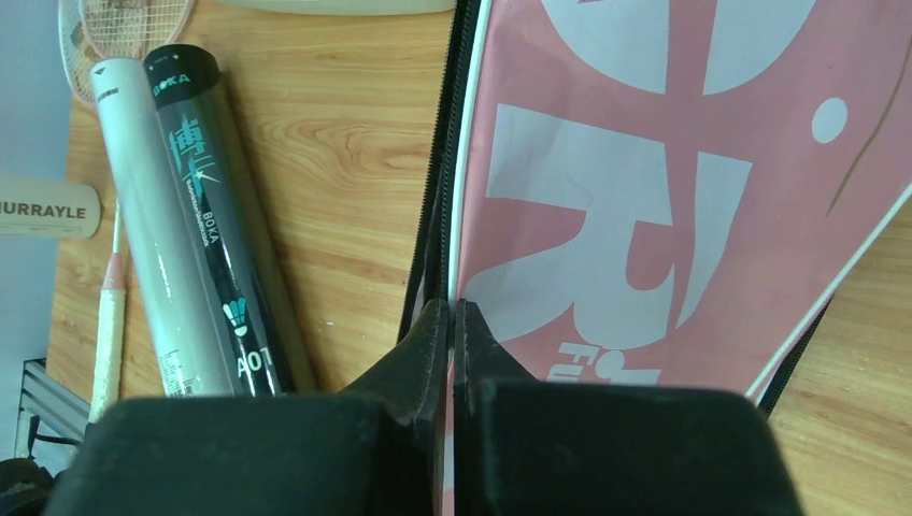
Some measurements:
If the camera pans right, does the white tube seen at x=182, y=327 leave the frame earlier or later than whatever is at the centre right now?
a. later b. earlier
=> b.
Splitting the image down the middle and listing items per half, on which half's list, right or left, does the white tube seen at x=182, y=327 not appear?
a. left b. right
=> b.
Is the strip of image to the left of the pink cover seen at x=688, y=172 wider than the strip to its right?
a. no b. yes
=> b.
